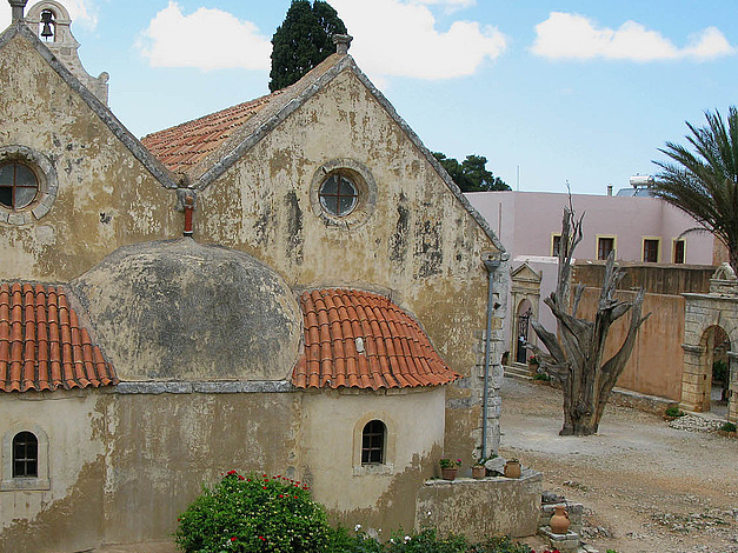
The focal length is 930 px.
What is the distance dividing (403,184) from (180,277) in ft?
14.6

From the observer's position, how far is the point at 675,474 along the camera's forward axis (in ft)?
77.6

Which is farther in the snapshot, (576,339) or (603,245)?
(603,245)

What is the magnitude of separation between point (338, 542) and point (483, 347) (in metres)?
5.02

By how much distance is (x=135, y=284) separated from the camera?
1394 centimetres

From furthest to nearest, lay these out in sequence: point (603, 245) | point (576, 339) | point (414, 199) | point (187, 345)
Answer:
point (603, 245) → point (576, 339) → point (414, 199) → point (187, 345)

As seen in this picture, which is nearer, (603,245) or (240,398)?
(240,398)

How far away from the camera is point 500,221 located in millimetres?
45471

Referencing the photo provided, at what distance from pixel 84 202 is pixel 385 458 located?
6305mm

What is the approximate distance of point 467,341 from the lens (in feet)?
56.0

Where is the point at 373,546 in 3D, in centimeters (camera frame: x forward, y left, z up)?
(1312, -7, -386)

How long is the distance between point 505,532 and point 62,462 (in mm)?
7696

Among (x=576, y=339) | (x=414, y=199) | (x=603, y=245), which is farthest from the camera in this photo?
(x=603, y=245)

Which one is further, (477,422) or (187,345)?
(477,422)

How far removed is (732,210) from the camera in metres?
34.3

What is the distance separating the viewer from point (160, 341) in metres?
13.7

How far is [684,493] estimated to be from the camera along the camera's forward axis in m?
21.7

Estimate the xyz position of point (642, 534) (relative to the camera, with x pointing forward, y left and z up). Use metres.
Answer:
(18.54, -5.36, -5.10)

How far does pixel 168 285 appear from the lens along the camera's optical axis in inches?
551

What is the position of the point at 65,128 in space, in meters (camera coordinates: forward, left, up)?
(14.14, 4.71, 2.30)

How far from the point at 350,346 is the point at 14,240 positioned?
217 inches

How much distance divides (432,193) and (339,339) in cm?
340

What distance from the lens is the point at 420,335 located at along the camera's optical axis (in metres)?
16.1
